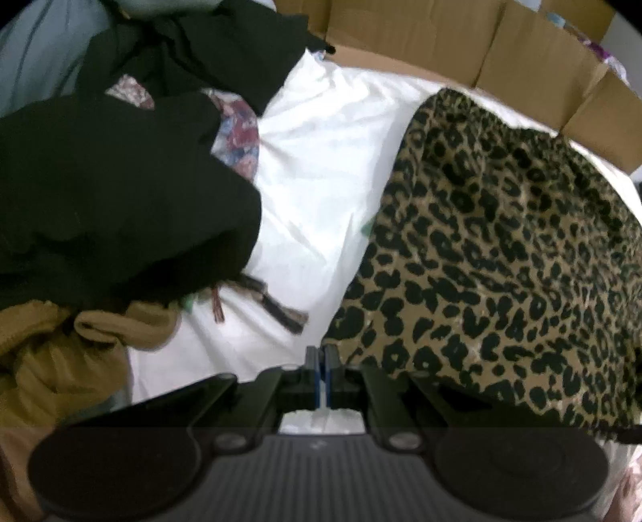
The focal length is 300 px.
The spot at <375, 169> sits 25.7 centimeters from the camera.
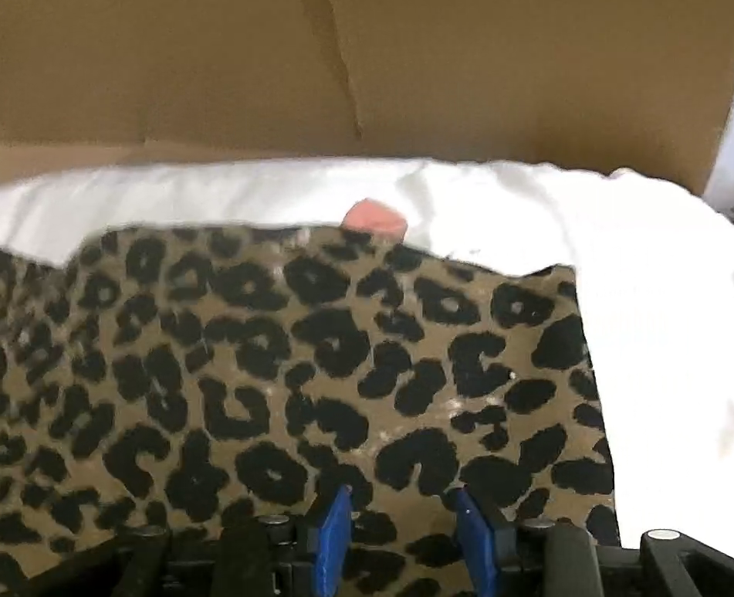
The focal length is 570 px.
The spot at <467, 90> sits 29.4 centimeters from the camera.
